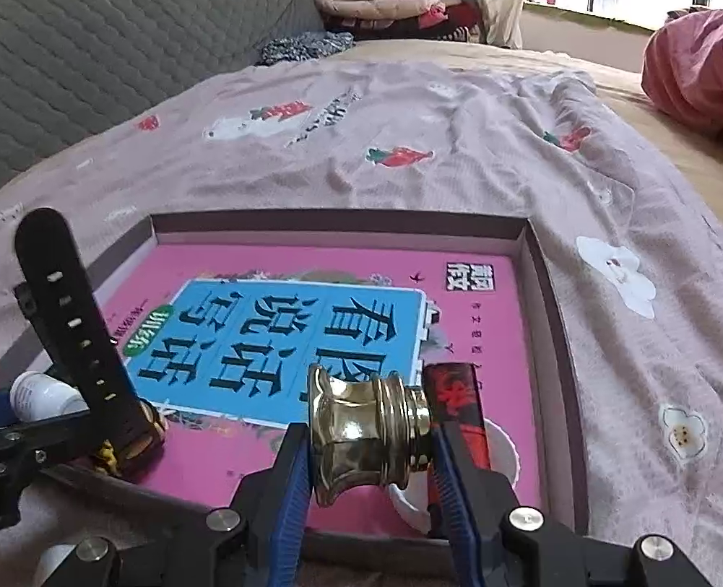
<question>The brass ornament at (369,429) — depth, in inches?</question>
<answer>4.4 in.</answer>
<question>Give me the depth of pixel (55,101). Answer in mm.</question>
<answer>641 mm.</answer>
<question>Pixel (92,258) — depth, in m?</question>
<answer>0.343 m.</answer>
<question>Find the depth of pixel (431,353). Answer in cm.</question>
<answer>22.9 cm.</answer>
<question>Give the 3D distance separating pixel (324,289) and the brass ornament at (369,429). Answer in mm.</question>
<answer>178 mm.</answer>
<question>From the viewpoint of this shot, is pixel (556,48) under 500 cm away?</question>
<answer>Yep.</answer>
